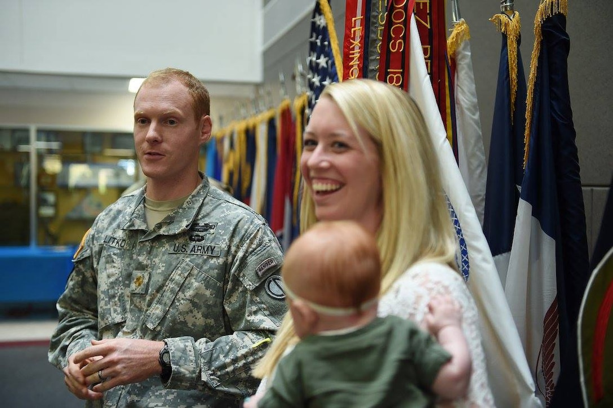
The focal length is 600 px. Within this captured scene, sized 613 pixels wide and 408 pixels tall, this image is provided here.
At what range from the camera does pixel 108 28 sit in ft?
17.9

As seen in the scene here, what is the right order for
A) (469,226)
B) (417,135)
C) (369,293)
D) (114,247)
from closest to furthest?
(369,293)
(417,135)
(469,226)
(114,247)

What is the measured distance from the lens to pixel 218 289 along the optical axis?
1740mm

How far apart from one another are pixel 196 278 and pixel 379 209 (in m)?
0.80

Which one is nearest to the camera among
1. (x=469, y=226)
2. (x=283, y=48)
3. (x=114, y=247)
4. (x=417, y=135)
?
(x=417, y=135)

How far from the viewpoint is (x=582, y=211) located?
1.71 meters

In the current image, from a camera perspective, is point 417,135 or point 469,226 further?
point 469,226

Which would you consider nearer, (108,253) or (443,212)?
(443,212)

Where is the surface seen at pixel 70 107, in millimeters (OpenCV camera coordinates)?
(-2661, -1090, 6785)

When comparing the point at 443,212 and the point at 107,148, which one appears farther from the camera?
the point at 107,148

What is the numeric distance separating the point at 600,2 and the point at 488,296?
3.93ft

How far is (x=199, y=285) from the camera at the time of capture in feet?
5.67

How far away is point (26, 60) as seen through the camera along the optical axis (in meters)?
5.30

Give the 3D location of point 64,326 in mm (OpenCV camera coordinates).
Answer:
(-761, 386, 1892)

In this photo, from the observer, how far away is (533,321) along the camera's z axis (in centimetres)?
172

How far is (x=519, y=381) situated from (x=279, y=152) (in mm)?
3098

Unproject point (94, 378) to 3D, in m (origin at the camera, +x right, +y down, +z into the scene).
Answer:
(-0.56, 0.46, 1.58)

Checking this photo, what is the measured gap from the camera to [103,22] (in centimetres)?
544

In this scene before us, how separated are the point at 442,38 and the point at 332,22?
759 mm

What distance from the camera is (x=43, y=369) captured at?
5.00 metres

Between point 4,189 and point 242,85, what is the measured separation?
2833 millimetres

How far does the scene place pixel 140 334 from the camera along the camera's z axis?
172 cm

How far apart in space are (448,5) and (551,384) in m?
1.88
